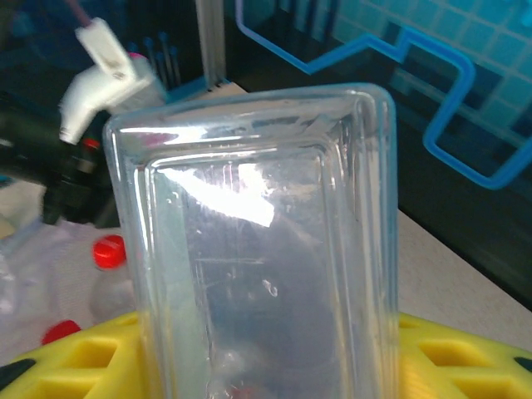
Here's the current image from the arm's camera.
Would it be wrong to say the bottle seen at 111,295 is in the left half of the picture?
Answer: No.
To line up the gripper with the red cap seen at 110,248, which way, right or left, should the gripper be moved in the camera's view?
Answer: Left.
